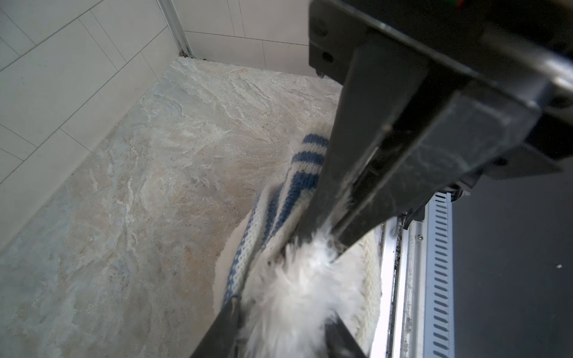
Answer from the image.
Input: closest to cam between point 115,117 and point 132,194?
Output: point 132,194
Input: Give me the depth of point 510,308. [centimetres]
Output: 30.9
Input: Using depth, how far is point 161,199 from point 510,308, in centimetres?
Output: 65.7
